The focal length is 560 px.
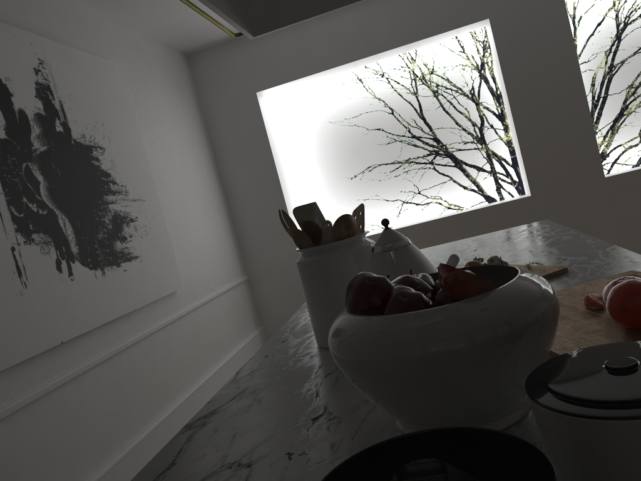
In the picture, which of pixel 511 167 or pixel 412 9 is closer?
pixel 412 9

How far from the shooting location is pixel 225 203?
430 cm

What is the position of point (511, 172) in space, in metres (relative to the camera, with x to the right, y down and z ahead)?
(1.48, -0.53, 4.30)

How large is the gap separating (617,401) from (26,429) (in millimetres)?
2060

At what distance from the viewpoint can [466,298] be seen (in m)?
0.59

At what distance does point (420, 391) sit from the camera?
564 millimetres

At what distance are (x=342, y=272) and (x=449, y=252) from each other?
1006mm

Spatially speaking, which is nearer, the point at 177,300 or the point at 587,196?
the point at 177,300

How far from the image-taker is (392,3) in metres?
3.94

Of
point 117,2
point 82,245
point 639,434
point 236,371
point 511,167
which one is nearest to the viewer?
point 639,434

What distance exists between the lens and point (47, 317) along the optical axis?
6.96 ft

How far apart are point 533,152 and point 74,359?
3.16 m

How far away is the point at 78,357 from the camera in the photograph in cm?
229

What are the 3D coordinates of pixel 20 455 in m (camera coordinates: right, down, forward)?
(-1.03, 0.73, 1.90)

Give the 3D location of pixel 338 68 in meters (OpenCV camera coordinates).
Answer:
(0.14, -1.28, 4.12)

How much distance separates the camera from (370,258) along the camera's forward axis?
0.95 meters

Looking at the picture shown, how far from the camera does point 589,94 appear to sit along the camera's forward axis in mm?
4128

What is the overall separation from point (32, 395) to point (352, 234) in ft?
5.00

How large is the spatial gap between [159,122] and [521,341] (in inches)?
131

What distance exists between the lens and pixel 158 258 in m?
3.03

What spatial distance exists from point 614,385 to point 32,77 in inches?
101

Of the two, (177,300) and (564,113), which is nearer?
(177,300)

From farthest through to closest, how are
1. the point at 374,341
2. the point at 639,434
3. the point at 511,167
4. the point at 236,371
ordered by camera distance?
the point at 511,167
the point at 236,371
the point at 374,341
the point at 639,434
